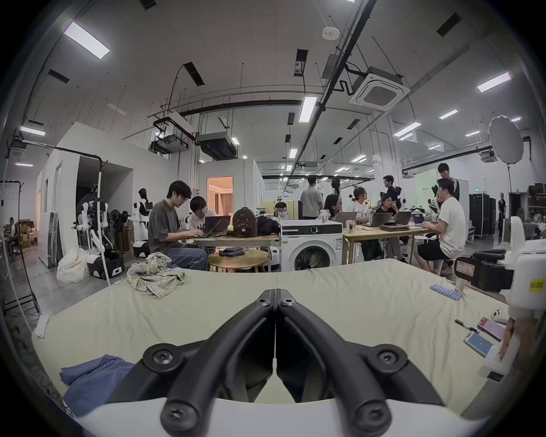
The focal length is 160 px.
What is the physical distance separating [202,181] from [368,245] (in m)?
6.30

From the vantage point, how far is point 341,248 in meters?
1.43

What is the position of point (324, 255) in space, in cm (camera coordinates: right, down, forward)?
(48.6, 34.7, 146.6)

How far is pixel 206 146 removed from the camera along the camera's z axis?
16.086 feet

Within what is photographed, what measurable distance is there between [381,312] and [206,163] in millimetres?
7113

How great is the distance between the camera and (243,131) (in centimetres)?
714.6

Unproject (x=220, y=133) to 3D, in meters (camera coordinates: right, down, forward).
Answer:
(-1.717, -2.805, 4.668)

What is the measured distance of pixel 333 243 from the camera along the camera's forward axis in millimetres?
1425

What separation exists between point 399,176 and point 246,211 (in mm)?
6812

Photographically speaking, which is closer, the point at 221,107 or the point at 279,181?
the point at 221,107

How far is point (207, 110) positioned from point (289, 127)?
15.270 feet

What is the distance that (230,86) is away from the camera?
12.971ft

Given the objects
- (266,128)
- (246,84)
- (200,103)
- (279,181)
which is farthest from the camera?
(279,181)

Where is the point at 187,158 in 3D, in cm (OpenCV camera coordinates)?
(-336.2, -237.9, 549.3)

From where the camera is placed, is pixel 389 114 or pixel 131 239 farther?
pixel 389 114

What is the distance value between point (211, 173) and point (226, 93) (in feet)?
10.63

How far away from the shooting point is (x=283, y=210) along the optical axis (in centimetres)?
597.6

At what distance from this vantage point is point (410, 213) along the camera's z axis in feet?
5.74

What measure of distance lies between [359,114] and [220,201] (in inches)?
280.92

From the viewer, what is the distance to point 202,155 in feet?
20.20

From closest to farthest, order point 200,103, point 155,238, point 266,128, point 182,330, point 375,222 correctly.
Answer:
point 182,330
point 155,238
point 375,222
point 200,103
point 266,128

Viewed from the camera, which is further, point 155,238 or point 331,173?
point 331,173

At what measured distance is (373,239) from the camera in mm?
2006
